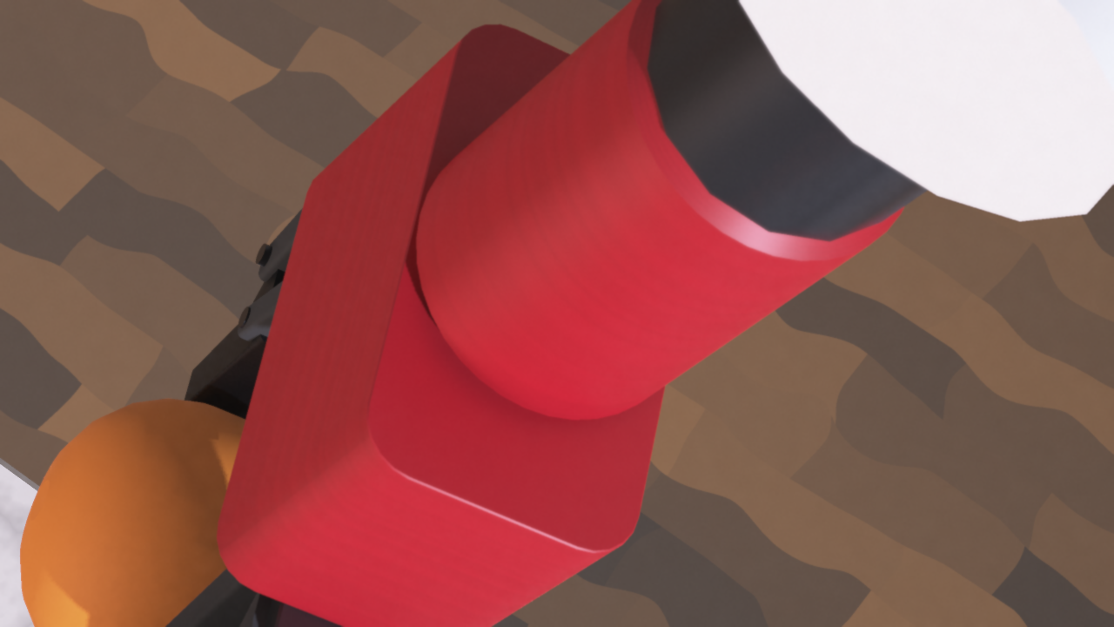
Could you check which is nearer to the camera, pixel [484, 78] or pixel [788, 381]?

Pixel [484, 78].

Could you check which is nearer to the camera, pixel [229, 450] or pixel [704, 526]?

Pixel [229, 450].

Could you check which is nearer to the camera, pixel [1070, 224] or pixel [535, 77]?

Pixel [535, 77].

